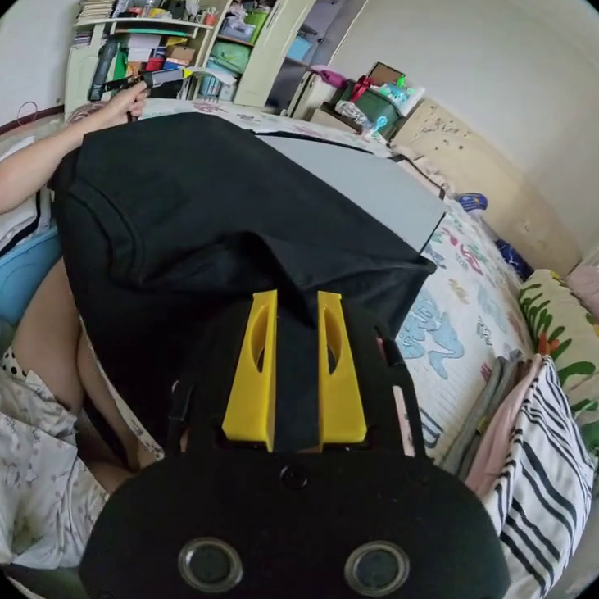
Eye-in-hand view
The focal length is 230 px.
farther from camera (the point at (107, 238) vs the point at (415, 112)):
the point at (415, 112)
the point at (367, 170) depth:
91.2 centimeters
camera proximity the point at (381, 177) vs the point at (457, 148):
the point at (381, 177)
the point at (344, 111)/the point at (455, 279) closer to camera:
the point at (455, 279)
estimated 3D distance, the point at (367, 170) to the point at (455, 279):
61.0 centimeters
